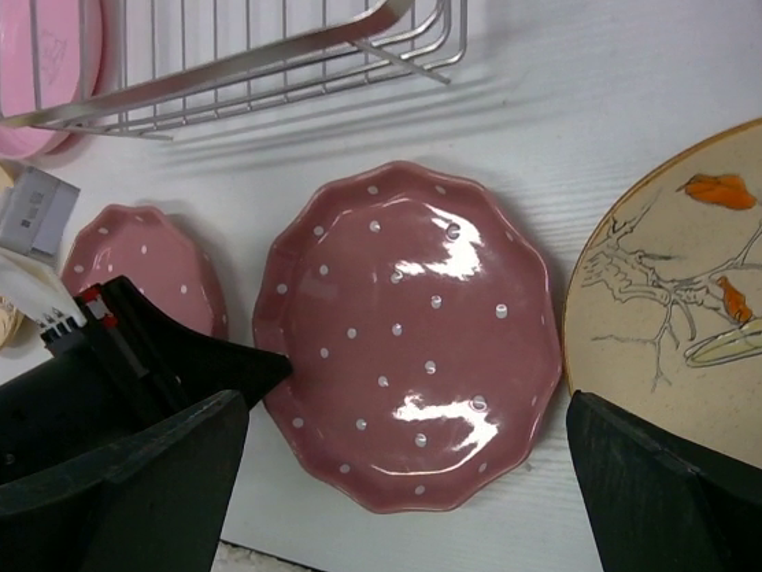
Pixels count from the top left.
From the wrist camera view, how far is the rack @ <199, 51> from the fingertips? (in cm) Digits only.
36.0
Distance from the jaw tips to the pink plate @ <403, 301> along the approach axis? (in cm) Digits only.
13.9
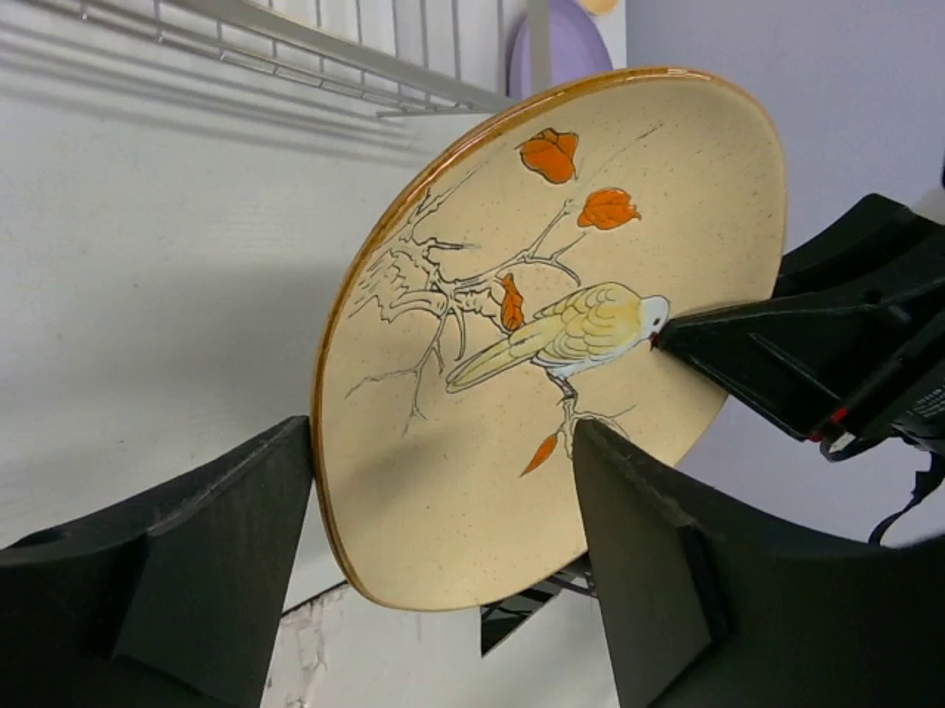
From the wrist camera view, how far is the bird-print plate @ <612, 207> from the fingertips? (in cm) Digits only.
8.5
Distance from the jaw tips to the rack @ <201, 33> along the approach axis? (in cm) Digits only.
22.8
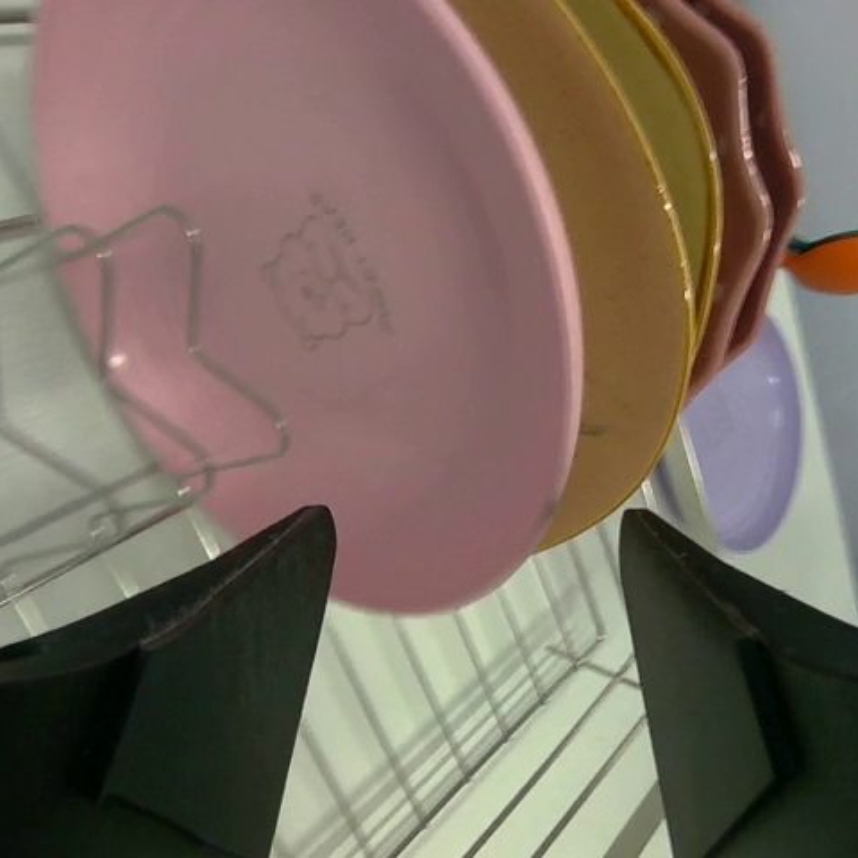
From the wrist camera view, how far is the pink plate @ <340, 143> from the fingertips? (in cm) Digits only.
8.5
